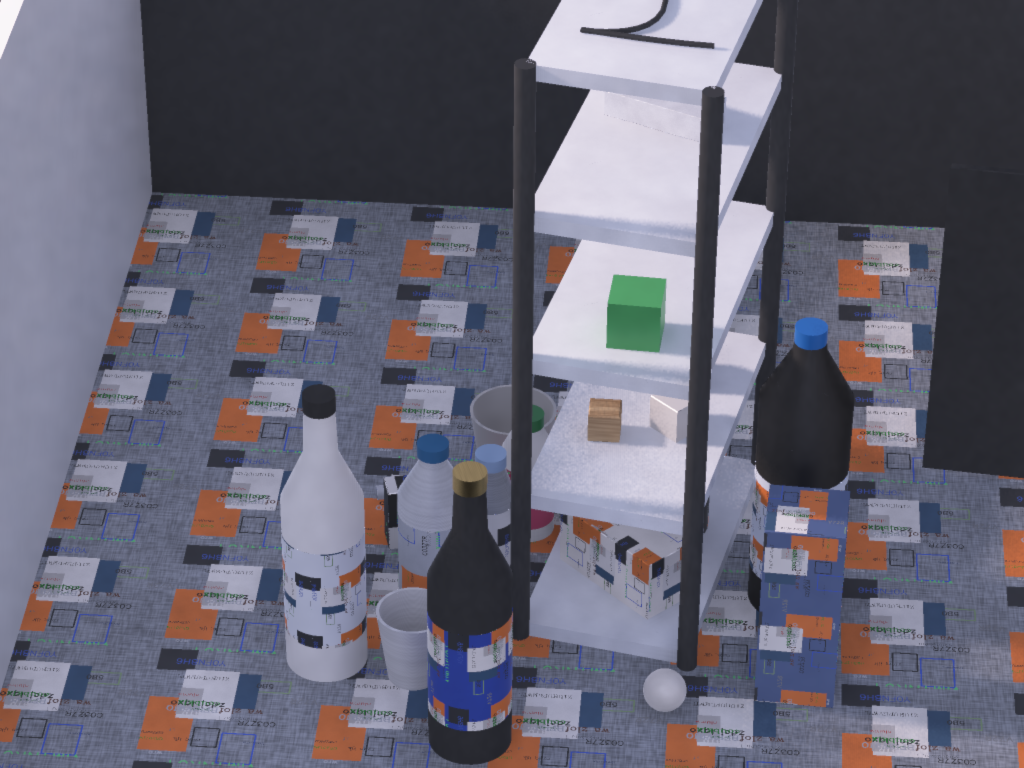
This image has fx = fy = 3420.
The point at 740,193 is it farther from camera than the box near 801,595? (Y/N) -> Y
Please report the distance between the lens and the ball near 664,690. -> 3.12 m
Estimate the distance from the camera to the point at 547,596. -> 3.26 m
What's the distance to the block near 604,420 from the camera position? -> 3.19 m
For the log: distance between the block near 604,420 and the point at 919,757? -> 0.43 m
Could you estimate how far the point at 498,693 is from the camera? -> 3.05 m
Depth estimate for the point at 797,526, please. -> 3.05 m
